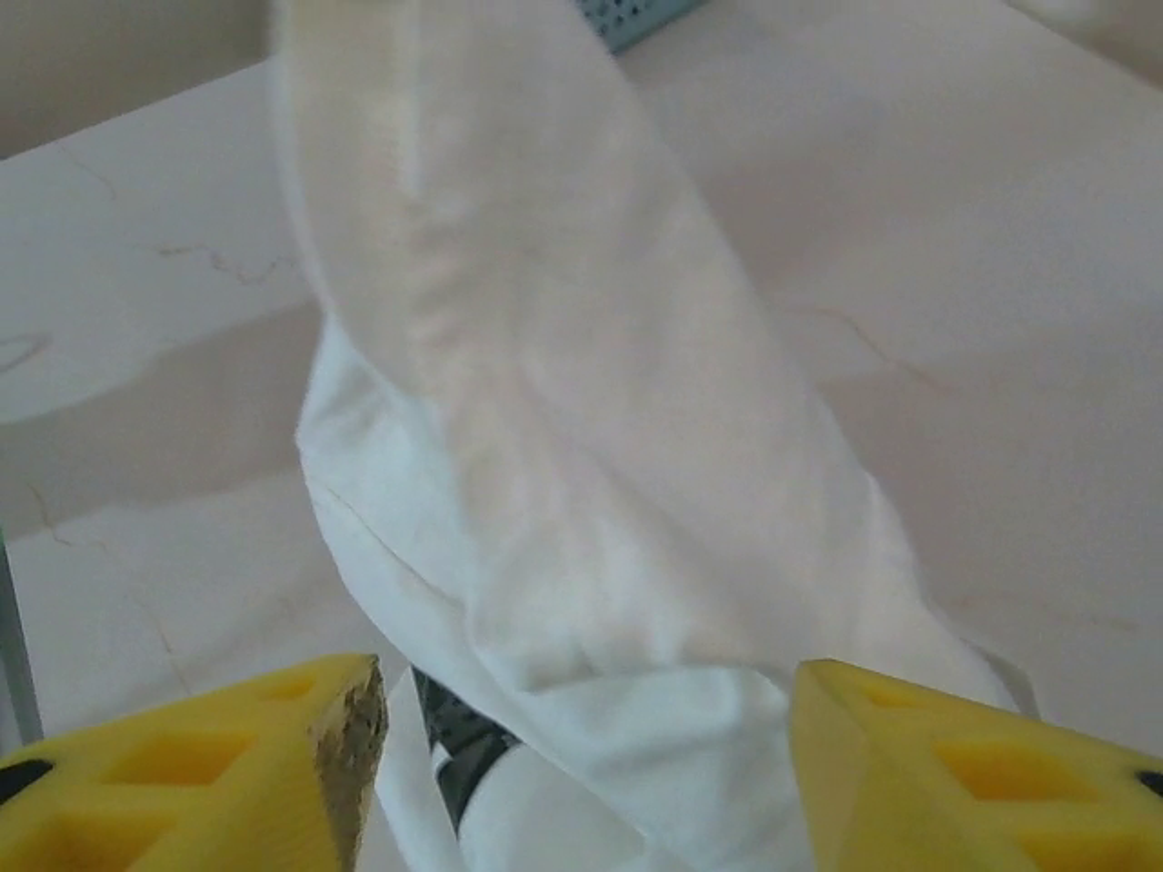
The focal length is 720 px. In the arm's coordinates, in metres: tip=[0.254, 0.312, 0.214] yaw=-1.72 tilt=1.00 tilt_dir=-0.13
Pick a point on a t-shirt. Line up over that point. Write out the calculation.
T-shirt: pixel (582, 473)
Where the gripper would land: (595, 736)
Offset right in the picture: about -0.001 m
Offset up in the picture: about 0.034 m
Picture right, in the arm's axes = (cos(yaw), sin(yaw)) = (cos(-1.72), sin(-1.72)) = (-0.149, -0.989)
Picture up, in the arm's axes = (-sin(yaw), cos(yaw)) = (0.989, -0.149)
Move = offset right * picture right + offset up * picture up = -0.001 * (-0.149, -0.989) + 0.034 * (0.989, -0.149) = (0.034, -0.004) m
Target = tip + move = (0.254, 0.312) + (0.034, -0.004) = (0.288, 0.308) m
Distance to move = sqrt(0.034^2 + (-0.004)^2) = 0.034 m
Lined up already (within 0.02 m)? 0.034 >= 0.02, so no
